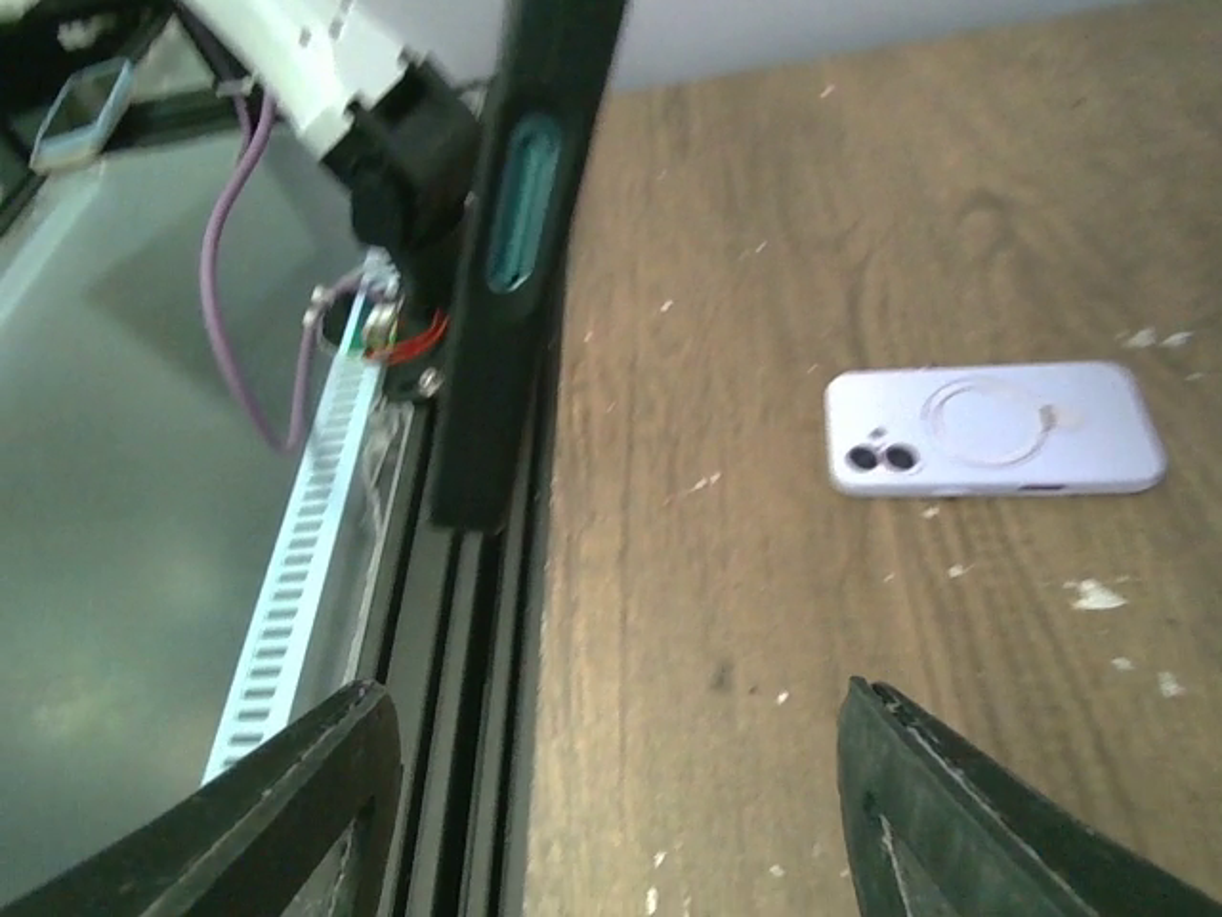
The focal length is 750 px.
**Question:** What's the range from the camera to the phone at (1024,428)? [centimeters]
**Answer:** I'd estimate 37.2 centimeters.

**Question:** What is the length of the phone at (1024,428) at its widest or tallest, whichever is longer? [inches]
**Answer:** I make the phone at (1024,428) about 6.0 inches.

